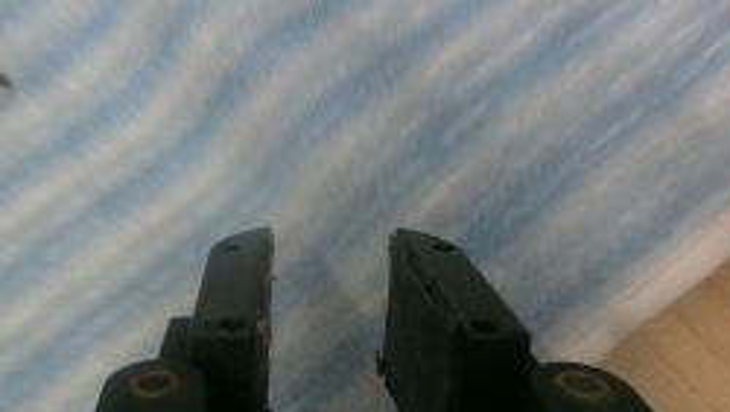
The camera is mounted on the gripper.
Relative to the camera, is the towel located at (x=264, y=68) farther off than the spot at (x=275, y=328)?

yep

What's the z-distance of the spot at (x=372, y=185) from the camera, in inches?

approx. 5.1 inches

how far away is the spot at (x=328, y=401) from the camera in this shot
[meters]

approx. 0.107 meters

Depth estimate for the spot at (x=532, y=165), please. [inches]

approx. 5.8 inches

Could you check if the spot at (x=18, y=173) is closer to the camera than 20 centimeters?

yep

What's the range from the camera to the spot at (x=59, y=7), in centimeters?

approx. 14.3 centimeters

